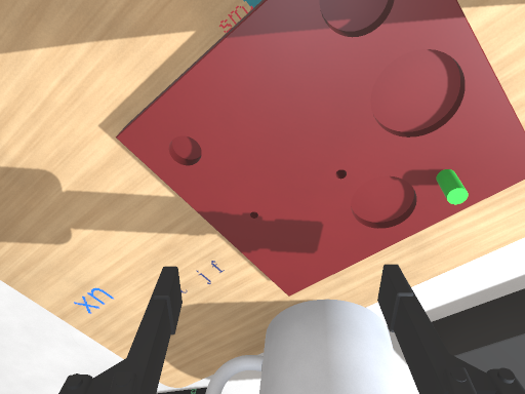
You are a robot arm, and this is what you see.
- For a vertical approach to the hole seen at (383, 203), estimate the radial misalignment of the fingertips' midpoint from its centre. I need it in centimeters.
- Approximately 5 cm.
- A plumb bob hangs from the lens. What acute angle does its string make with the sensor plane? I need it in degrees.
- Approximately 56 deg.
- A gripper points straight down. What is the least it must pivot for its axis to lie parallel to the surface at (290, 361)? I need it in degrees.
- Approximately 1 deg.
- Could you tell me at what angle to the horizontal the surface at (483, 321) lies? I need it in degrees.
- Approximately 90 deg.
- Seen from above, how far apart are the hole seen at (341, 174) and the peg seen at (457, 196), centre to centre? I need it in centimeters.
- Approximately 5 cm.
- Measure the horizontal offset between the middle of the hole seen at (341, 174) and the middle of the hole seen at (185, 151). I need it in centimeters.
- Approximately 8 cm.
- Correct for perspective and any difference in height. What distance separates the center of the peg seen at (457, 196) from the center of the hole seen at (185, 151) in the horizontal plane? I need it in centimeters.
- Approximately 12 cm.
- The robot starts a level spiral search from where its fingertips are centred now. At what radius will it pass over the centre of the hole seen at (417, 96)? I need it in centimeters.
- Approximately 9 cm.
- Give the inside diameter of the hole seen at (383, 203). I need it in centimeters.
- Approximately 3 cm.
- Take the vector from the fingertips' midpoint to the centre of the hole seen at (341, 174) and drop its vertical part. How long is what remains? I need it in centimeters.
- Approximately 5 cm.
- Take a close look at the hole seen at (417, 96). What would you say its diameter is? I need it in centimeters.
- Approximately 4 cm.
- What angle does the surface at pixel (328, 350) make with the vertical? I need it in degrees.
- Approximately 1 deg.
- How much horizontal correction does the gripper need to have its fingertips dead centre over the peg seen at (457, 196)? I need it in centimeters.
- Approximately 8 cm.
